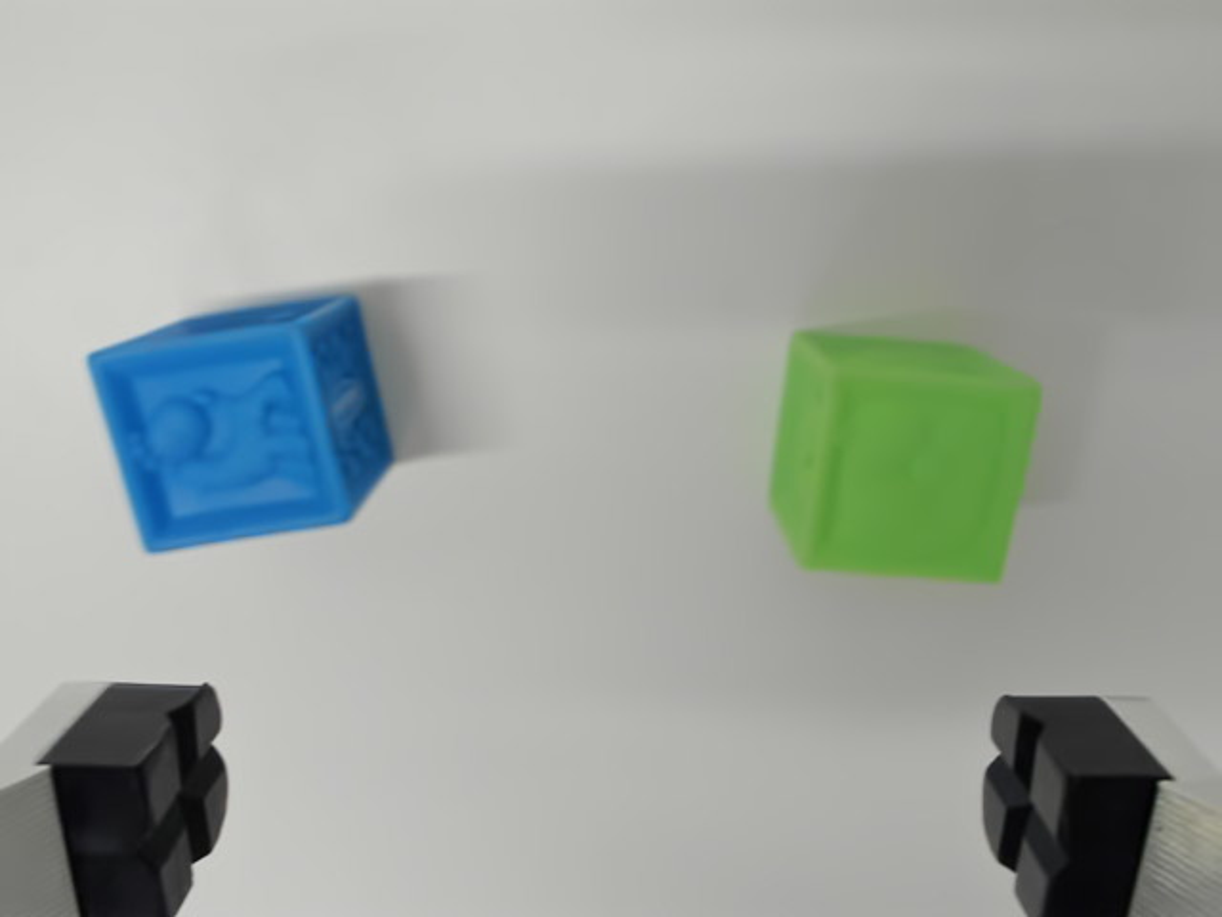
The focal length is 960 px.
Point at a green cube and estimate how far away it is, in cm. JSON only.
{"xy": [905, 438], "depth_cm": 24.4}
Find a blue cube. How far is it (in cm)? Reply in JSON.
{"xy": [243, 415], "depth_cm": 24.7}
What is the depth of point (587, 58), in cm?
27.0
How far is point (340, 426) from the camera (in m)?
0.260
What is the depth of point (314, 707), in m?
0.323
